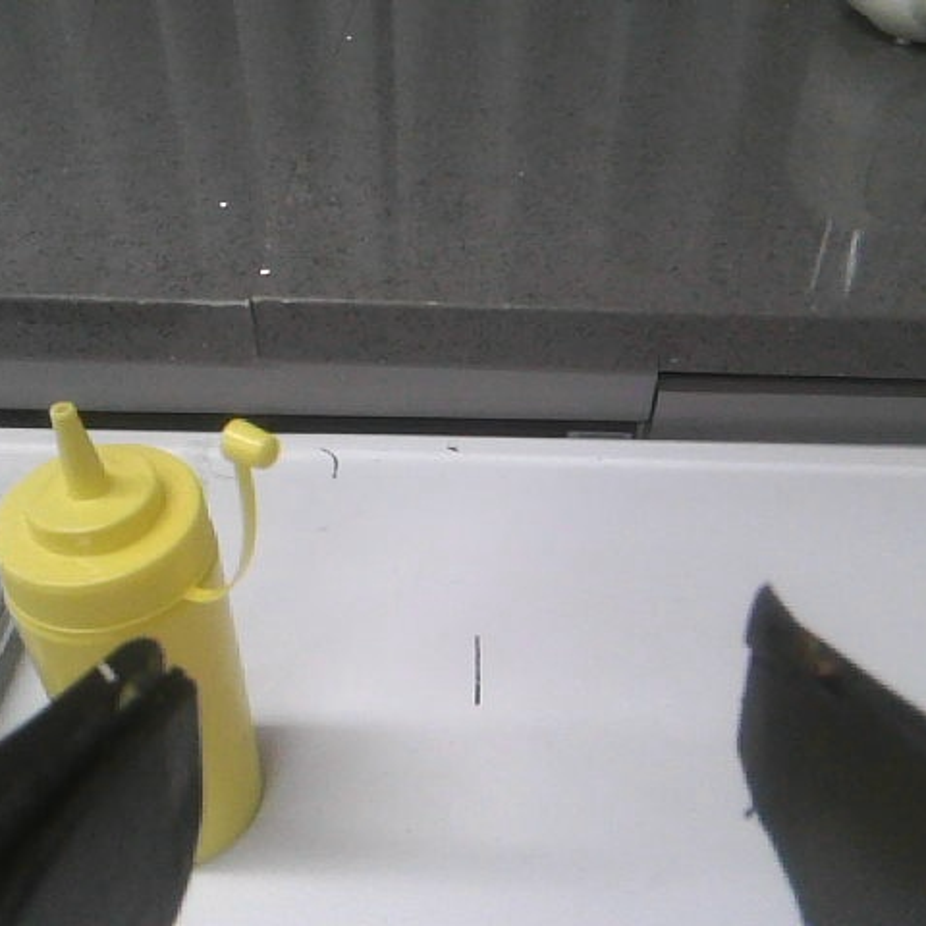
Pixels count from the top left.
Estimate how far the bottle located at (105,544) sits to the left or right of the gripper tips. left by 9.8 centimetres
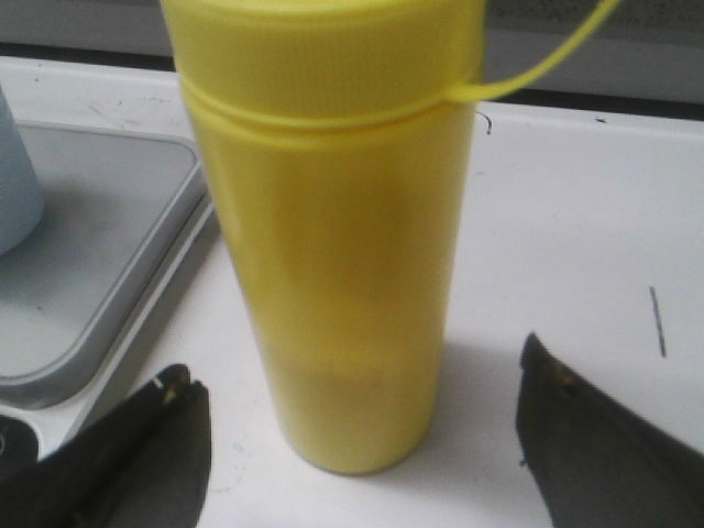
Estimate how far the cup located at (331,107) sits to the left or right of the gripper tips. left by 0.6 centimetres
